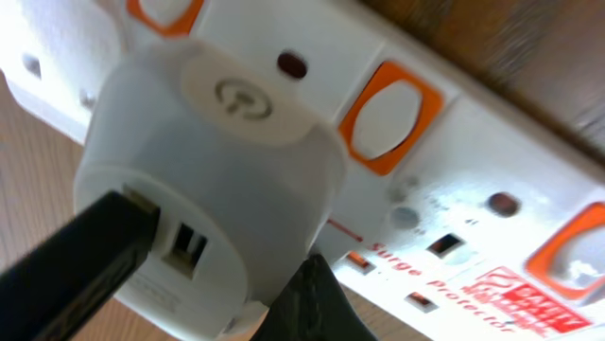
From the lens, the spot at (550, 36) is about 6.7 centimetres away.
From the lens, the spot at (451, 185) is about 6.8 centimetres away.
From the lens, the spot at (429, 211) is about 7.2 centimetres away.
From the lens, the spot at (418, 173) is about 6.9 centimetres away.
